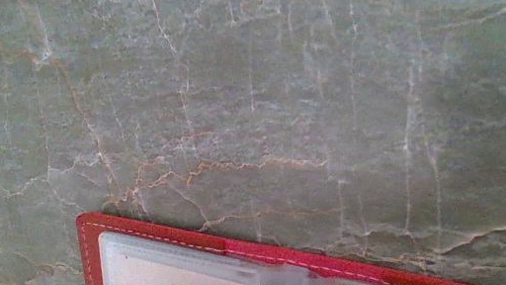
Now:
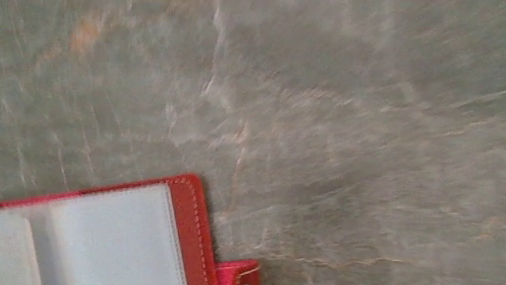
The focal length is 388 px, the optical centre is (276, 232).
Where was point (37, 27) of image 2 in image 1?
out of view
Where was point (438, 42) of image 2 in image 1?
out of view
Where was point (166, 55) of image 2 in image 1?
out of view
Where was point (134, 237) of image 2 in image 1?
out of view
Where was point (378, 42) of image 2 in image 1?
out of view
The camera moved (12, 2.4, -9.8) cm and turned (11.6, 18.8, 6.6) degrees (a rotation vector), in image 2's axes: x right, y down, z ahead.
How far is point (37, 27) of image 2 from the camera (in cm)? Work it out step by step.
Match in image 1: out of view, so can't triangulate
Estimated depth ~ 17.4 cm
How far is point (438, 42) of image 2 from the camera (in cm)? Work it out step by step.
Match in image 1: out of view, so can't triangulate
Estimated depth ~ 15.2 cm
